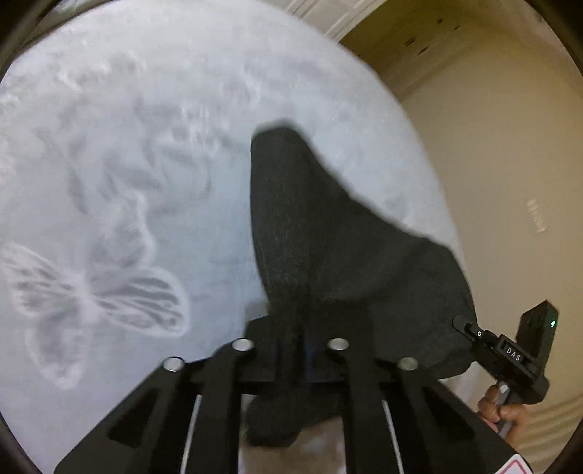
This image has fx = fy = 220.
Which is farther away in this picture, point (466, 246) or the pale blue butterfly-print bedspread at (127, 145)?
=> point (466, 246)
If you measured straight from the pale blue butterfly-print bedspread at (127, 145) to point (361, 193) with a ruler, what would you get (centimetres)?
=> 26.8
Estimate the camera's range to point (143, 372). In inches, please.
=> 3.5
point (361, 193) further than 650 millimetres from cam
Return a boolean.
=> false
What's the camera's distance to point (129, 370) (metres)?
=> 0.086
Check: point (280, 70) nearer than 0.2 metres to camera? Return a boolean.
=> false
